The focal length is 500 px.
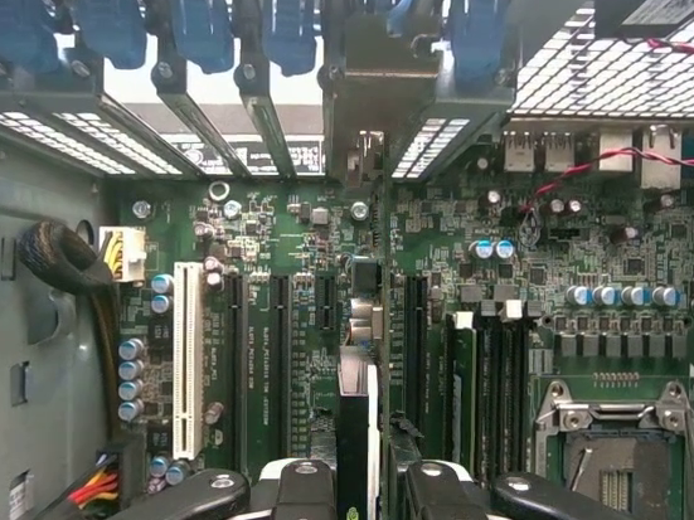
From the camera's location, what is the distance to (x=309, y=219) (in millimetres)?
230

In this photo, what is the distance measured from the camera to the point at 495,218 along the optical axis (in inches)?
9.11

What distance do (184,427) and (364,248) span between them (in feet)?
0.371

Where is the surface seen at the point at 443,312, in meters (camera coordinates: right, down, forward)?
(0.045, 0.025, 0.230)

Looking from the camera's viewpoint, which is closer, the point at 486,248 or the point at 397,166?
the point at 397,166

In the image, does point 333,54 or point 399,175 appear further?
point 399,175

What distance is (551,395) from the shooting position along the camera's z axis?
0.229 metres

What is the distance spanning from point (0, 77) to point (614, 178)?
221 mm

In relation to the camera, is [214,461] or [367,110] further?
[214,461]

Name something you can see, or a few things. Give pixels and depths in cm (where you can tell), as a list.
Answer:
- gpu (355, 447)
- green motherboard (262, 246): 22.8 cm
- empty CPU socket (621, 453): 22.9 cm

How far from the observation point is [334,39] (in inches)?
4.60

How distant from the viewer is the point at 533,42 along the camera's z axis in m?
0.123

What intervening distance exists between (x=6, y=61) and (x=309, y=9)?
0.073m

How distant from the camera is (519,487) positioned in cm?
9.7

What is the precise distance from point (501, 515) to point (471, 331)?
115 mm

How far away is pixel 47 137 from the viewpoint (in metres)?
0.156

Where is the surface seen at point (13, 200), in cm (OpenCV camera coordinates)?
(-11.1, -2.0, 16.2)

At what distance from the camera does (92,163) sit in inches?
7.59
